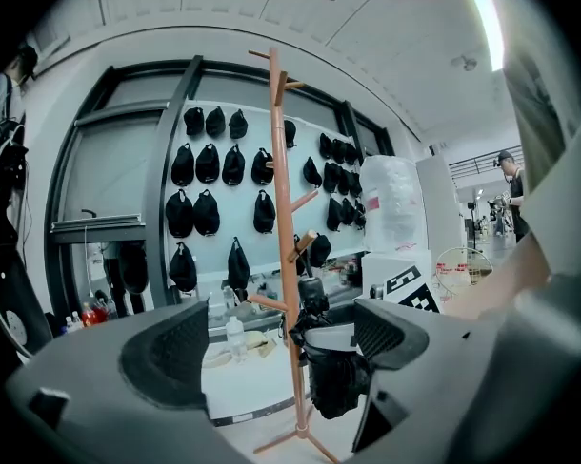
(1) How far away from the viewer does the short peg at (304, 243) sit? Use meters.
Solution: 0.238 meters.
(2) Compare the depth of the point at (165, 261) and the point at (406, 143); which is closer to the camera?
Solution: The point at (165, 261).
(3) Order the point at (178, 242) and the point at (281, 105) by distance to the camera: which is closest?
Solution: The point at (281, 105).
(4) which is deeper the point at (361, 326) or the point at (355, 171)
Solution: The point at (355, 171).
